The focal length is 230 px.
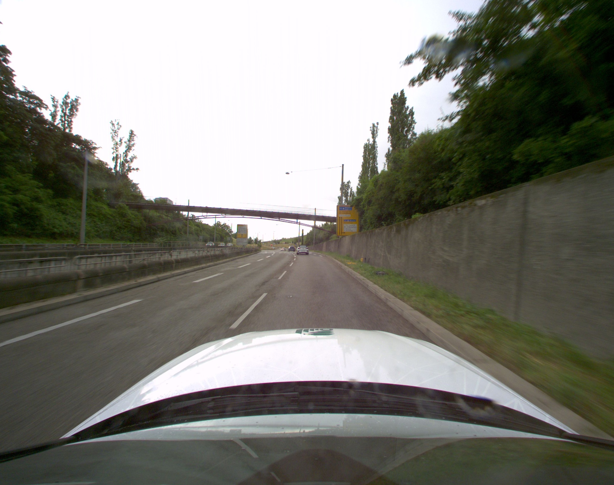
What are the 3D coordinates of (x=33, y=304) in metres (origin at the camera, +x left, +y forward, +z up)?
(6.40, 5.30, -1.45)

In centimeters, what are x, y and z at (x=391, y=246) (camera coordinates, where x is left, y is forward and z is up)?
(-360, 1033, -25)

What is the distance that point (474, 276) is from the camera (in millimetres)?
4862

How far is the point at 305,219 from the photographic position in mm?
45247

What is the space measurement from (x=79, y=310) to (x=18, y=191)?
2985 cm

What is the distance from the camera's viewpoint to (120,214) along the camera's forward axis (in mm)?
35200

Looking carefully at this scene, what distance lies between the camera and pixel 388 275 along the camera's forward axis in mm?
8788

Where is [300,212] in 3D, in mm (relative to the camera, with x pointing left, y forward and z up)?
(2224, 46765, 5787)

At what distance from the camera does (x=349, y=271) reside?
1178 centimetres

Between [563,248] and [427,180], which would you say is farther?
[427,180]

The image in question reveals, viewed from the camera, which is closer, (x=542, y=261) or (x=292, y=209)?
(x=542, y=261)

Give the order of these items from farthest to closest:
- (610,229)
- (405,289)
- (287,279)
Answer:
(287,279) > (405,289) > (610,229)

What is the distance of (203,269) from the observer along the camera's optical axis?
14.1 meters

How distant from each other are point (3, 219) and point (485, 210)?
115 ft

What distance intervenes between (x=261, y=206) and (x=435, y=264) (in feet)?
125

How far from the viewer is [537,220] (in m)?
3.62

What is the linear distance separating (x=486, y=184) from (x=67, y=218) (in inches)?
1585

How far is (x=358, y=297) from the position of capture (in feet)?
21.3

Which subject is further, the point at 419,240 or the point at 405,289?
the point at 419,240

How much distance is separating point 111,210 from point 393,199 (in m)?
42.1

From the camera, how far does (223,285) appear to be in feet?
28.6

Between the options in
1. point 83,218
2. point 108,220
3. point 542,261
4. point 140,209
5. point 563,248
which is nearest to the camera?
point 563,248

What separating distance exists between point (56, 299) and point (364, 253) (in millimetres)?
14035
